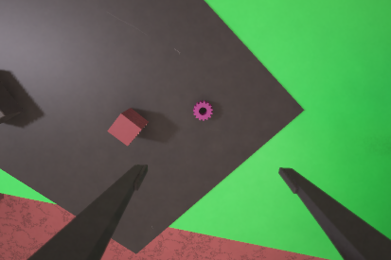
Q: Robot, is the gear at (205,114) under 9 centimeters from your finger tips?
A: Nope
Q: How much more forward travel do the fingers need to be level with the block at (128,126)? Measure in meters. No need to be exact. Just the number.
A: 0.11
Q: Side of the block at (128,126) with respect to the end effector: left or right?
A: left
